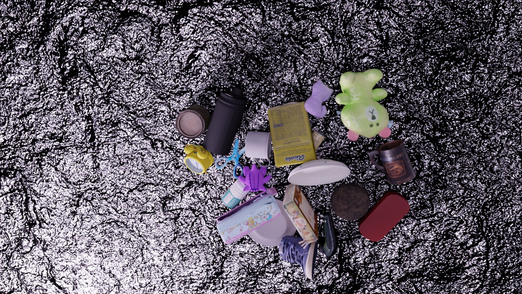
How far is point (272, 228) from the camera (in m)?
1.234
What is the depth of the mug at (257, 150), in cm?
113.2
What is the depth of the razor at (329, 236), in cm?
120.8
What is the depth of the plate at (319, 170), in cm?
110.1
